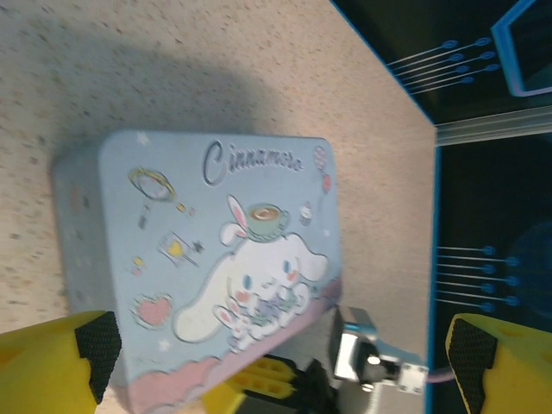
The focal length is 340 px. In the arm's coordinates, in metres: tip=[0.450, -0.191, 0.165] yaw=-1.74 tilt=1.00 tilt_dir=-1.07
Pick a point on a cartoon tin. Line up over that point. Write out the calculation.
Cartoon tin: at (216, 260)
Spot straight below the gripper: (142, 295)
Gap right in the picture ≈ 0.038 m
Gap up in the picture ≈ 0.014 m
Picture right, in the arm's axes = (cos(yaw), sin(yaw)) = (cos(-1.74), sin(-1.74)) = (-0.168, -0.986)
Picture up, in the arm's axes = (-sin(yaw), cos(yaw)) = (0.986, -0.168)
Move = gap right * picture right + gap up * picture up = 0.038 * (-0.168, -0.986) + 0.014 * (0.986, -0.168) = (0.007, -0.040) m
New position = tip + move = (0.450, -0.191) + (0.007, -0.040) = (0.457, -0.231) m
Length of the move = sqrt(0.007^2 + (-0.040)^2) = 0.041 m
Lined up before the move (within 0.02 m)? 0.041 >= 0.02, so no
